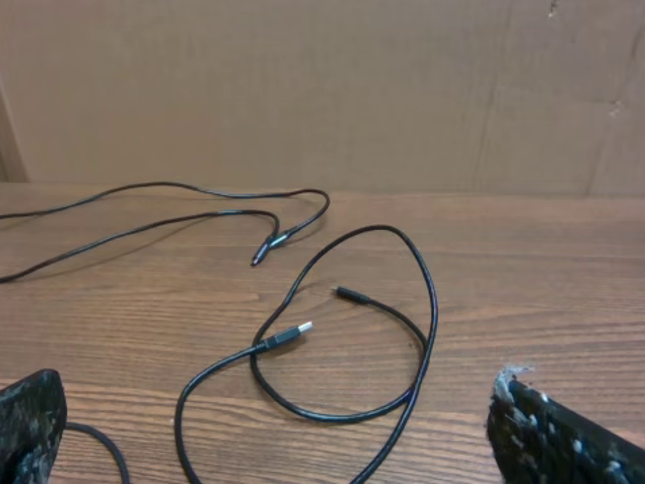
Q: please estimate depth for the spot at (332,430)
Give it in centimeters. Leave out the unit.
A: 28.2
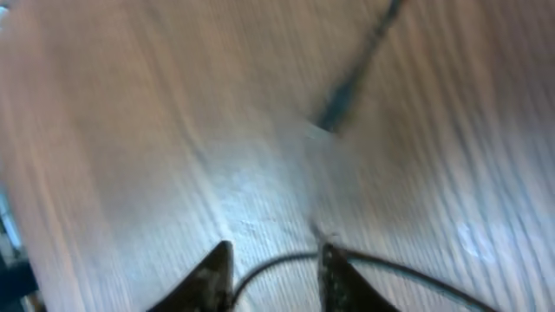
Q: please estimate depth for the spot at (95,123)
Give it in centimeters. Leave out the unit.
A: 23.1
